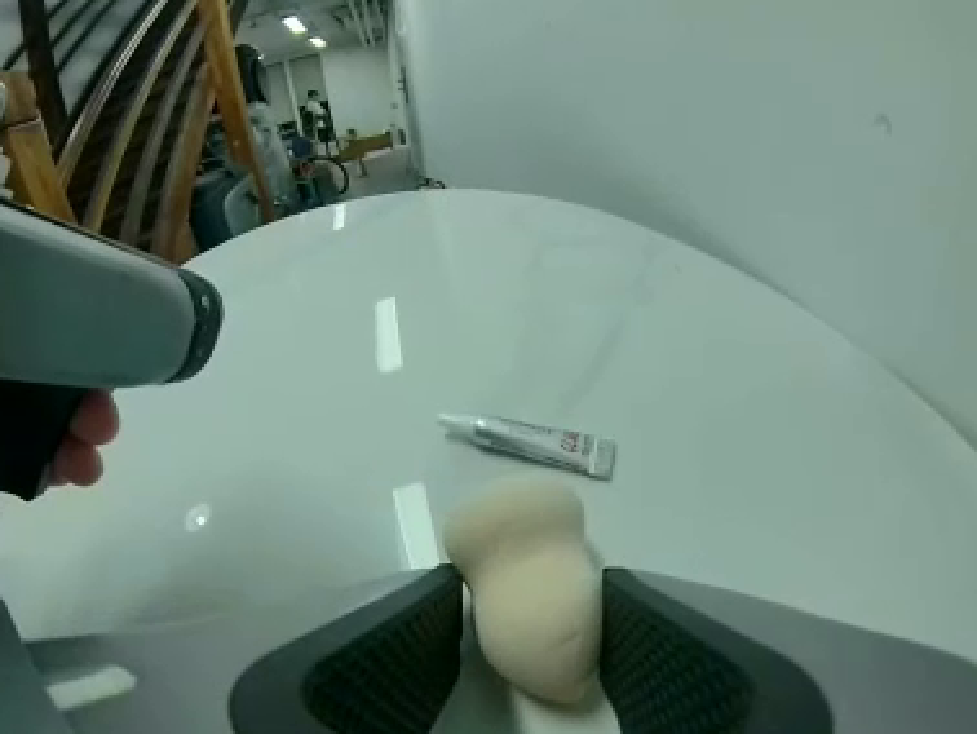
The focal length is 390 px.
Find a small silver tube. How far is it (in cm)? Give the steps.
Position in the image: (528, 440)
Edges: (439, 417), (612, 462)
Size in the image = sqrt((612 - 439)**2 + (462 - 417)**2) = 179 px
Actual size ~ 7.3 cm
Depth = focal length * actual size / size in the image = 390 * 7.3 / 179 = 15.9 cm
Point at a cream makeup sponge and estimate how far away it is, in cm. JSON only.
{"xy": [523, 587], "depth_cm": 9.8}
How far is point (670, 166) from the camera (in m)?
0.321
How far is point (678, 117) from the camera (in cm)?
29.0
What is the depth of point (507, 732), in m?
0.083
